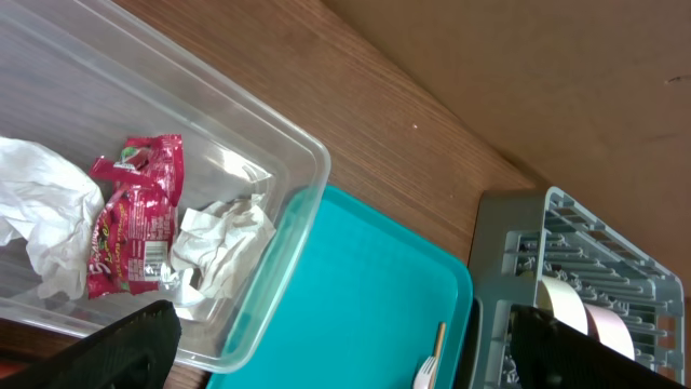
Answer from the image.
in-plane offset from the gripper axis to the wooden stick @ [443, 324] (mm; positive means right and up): 130, -292
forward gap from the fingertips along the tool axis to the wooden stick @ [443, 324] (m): 0.276
